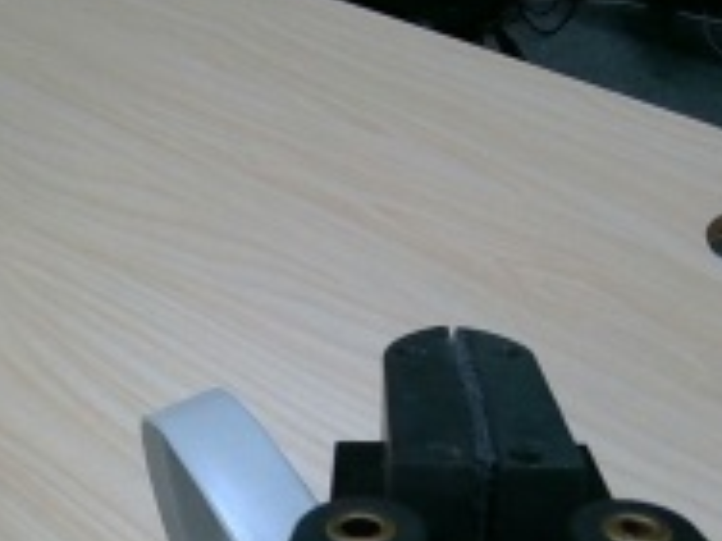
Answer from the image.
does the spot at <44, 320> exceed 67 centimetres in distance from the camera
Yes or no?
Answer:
No.
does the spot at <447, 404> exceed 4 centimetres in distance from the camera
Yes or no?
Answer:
Yes.
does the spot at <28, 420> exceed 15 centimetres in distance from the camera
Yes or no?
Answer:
Yes.
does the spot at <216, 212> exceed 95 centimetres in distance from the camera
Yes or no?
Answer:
No.
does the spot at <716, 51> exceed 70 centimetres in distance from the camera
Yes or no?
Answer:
Yes.
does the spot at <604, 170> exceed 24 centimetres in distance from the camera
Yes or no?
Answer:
Yes.
